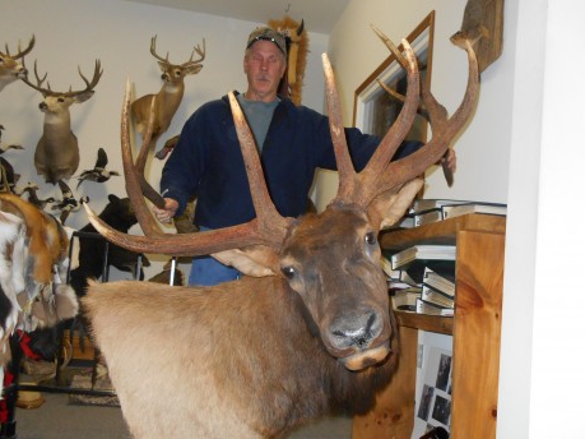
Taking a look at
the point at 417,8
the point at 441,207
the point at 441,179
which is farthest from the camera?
the point at 417,8

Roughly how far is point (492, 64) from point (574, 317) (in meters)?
1.83

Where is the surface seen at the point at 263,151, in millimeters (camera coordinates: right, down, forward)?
(-166, -385, 2996)

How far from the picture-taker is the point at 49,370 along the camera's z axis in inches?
174

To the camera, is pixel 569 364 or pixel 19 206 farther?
pixel 19 206

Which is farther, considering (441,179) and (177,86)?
(177,86)

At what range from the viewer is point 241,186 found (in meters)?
2.95

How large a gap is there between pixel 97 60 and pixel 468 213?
6.30 m

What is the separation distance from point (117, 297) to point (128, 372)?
0.35 metres

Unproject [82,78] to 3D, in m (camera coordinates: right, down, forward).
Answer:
(-2.83, -1.89, 7.16)

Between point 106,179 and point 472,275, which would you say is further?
point 106,179

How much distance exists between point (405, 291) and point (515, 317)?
39.4 inches

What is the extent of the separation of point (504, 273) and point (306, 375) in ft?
2.82

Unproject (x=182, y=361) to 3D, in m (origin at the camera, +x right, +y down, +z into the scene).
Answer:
(-0.44, 0.57, 2.08)

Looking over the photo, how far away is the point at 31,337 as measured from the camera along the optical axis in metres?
3.14

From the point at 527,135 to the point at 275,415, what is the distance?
140 centimetres

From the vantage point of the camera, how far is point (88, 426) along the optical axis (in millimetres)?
3559

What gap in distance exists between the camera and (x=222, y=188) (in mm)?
2971

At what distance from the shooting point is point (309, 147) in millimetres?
3096

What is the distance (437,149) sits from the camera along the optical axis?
2287 millimetres

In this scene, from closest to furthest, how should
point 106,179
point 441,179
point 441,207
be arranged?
point 441,207
point 441,179
point 106,179

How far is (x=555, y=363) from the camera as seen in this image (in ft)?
5.59

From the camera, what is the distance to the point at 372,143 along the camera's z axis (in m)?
2.90
